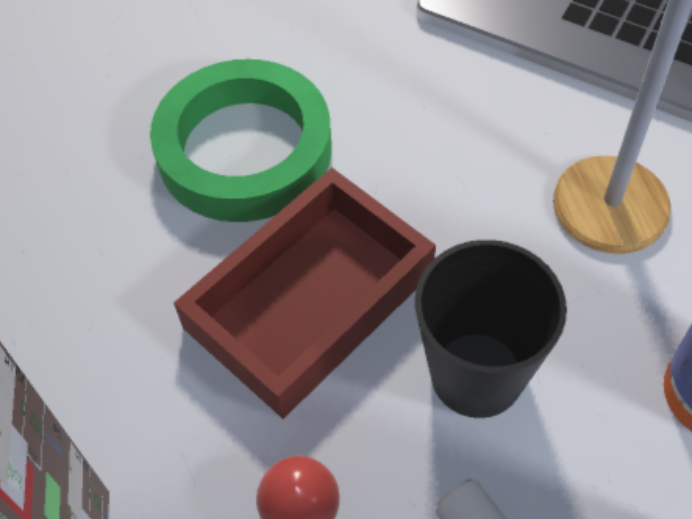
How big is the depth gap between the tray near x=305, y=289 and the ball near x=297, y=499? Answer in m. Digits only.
0.099
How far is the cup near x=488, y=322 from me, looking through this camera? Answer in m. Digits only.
0.518
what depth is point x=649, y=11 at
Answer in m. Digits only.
0.640
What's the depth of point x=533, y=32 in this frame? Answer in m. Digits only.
0.634
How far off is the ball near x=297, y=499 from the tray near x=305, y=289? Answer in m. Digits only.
0.135
